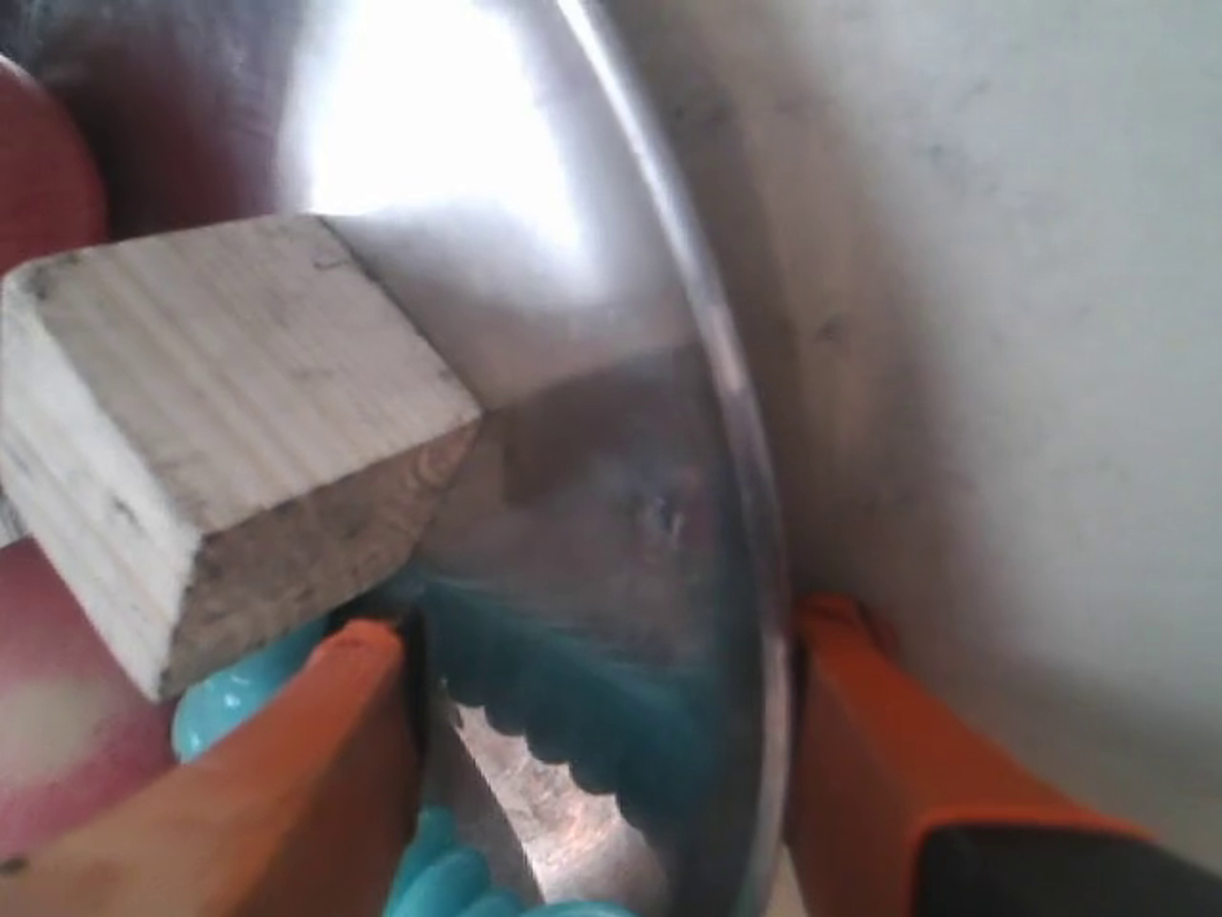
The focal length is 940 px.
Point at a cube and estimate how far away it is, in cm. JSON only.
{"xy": [212, 438], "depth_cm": 13.1}
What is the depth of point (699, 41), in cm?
10.9
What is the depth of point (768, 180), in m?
0.109
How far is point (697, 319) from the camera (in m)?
0.112
